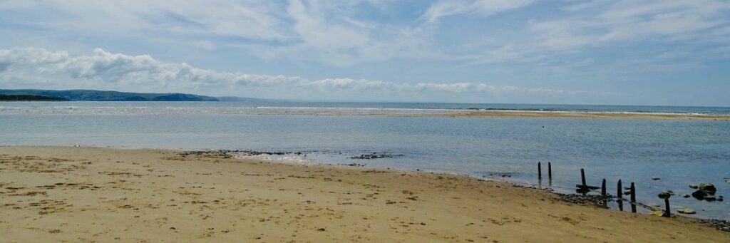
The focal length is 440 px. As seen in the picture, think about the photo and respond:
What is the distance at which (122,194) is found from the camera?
11.8 m

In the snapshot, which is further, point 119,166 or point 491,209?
point 119,166

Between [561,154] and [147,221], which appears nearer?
[147,221]

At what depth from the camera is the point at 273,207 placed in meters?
11.0

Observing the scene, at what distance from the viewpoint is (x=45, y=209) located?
968 centimetres

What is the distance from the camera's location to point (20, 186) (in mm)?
12312

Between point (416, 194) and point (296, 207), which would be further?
point (416, 194)

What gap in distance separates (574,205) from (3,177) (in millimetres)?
18053

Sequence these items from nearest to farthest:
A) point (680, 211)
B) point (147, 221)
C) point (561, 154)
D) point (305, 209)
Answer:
point (147, 221) → point (305, 209) → point (680, 211) → point (561, 154)

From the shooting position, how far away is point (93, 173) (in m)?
15.6

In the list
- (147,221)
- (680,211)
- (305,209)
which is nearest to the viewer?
(147,221)

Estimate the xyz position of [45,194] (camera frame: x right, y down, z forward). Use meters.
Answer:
(-8.18, 1.88, 11.27)

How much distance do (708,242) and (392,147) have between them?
21619mm

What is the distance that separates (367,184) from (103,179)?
346 inches

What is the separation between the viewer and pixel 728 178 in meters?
19.9

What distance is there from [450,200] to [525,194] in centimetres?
372

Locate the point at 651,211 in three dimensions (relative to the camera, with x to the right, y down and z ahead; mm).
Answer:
(8962, 2805, 13758)

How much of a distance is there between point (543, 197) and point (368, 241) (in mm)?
9158

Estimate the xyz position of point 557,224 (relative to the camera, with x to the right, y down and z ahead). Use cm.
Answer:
(480, 258, 1100)

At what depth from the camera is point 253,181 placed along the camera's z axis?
15734 millimetres

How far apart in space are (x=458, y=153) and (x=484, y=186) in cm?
1078

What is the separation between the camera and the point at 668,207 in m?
12.9

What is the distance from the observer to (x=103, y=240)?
7.70 meters
